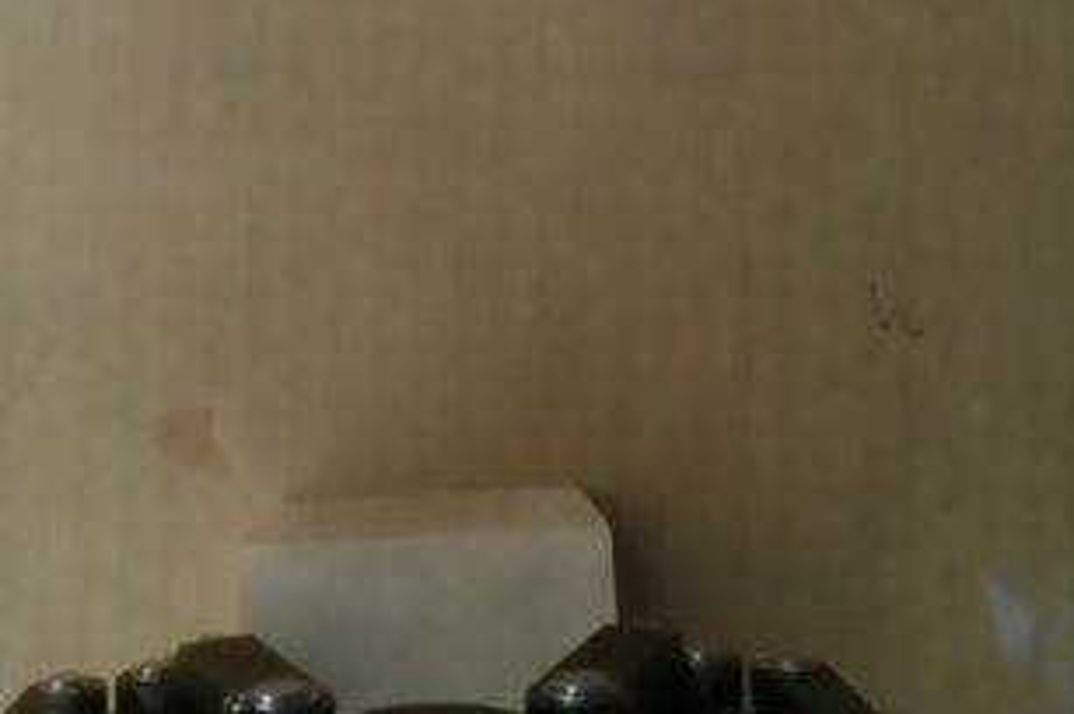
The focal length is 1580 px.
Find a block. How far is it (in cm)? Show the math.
Pixel: (421, 593)
Edges: (241, 613), (615, 591)
Apparent span = √((615 - 241)² + (613 - 591)²) = 375 px
Actual span ≈ 5.0 cm
Distance = focal length · actual span / apparent span = 1580 · 5.0 / 375 = 21.1 cm
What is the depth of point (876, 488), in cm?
30.5
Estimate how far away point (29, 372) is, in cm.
30.6
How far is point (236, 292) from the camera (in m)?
0.308
